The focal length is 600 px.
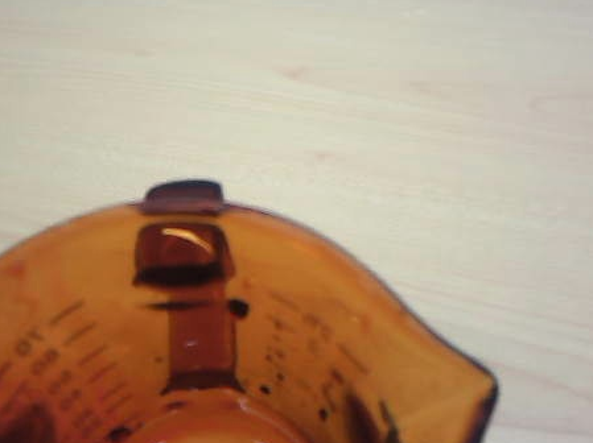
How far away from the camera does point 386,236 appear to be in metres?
0.227

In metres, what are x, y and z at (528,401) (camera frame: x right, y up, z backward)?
(0.065, -0.050, -0.177)

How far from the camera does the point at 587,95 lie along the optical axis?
12.70 inches

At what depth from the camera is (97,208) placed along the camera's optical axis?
230 mm

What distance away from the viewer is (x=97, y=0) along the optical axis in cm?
40.2

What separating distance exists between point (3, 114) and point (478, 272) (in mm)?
226

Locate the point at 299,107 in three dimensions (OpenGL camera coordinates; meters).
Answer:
(0.001, 0.058, -0.300)

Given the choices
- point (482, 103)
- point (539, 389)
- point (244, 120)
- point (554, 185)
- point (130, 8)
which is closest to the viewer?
point (539, 389)

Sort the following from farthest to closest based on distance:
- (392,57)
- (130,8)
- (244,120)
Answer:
1. (130,8)
2. (392,57)
3. (244,120)

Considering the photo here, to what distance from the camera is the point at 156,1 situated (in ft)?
1.326

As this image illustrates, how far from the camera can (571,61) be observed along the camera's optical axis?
0.355 m

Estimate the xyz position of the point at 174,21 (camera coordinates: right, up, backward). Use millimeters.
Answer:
(-79, 130, -380)

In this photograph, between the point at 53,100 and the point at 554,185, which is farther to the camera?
the point at 53,100

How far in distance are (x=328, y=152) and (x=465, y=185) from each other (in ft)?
0.197

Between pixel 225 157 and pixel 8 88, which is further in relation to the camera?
pixel 8 88

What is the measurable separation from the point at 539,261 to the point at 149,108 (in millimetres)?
188

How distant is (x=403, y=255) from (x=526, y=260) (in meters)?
0.043

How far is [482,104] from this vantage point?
31.0 centimetres

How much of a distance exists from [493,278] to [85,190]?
0.520ft

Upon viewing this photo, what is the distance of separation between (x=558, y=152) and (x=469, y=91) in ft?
0.205

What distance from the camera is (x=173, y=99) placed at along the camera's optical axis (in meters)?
0.301

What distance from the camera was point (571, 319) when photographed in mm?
201

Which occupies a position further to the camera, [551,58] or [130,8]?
[130,8]
